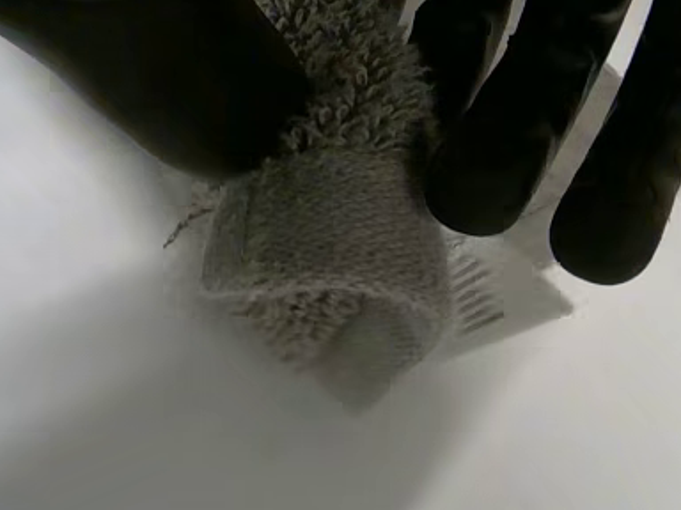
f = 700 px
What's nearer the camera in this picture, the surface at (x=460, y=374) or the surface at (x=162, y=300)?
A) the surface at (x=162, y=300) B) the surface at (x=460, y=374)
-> A) the surface at (x=162, y=300)
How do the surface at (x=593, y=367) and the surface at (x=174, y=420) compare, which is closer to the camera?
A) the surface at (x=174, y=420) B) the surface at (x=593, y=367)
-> A) the surface at (x=174, y=420)
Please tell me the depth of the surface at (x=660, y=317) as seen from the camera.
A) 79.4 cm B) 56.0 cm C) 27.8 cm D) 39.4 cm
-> C) 27.8 cm
